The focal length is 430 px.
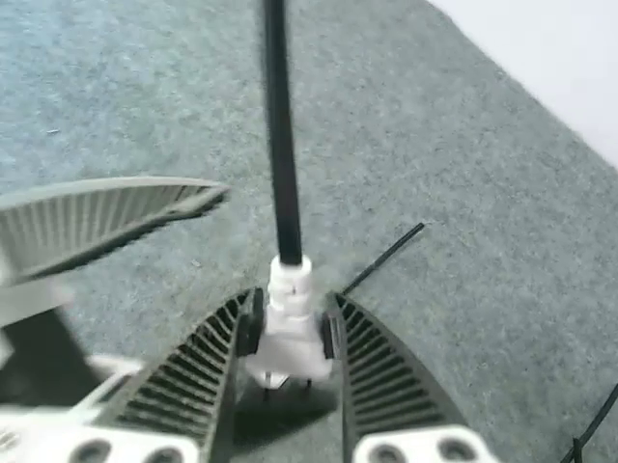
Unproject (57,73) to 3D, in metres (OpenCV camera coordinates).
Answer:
(-0.239, -0.145, 0.400)

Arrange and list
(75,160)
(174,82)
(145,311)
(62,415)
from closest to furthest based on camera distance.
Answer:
(62,415) → (145,311) → (75,160) → (174,82)

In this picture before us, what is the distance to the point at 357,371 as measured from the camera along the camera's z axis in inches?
3.92

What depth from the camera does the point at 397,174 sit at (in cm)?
40.3

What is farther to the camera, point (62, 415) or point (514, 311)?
point (514, 311)

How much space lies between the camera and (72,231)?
0.385 feet

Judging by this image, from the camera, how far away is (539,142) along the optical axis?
0.433 meters

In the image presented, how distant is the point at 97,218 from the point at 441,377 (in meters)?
0.301

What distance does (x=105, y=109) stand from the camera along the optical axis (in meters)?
0.393

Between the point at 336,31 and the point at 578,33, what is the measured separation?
0.732ft

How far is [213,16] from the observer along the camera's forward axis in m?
0.442

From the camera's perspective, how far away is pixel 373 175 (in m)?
0.400

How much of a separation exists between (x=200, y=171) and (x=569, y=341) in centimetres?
34.6

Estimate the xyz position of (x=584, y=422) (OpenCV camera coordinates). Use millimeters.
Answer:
(212, 151, 346)

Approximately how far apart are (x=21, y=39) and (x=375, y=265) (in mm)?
393

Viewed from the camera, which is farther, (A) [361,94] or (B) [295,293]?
(A) [361,94]

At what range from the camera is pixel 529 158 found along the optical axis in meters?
0.425

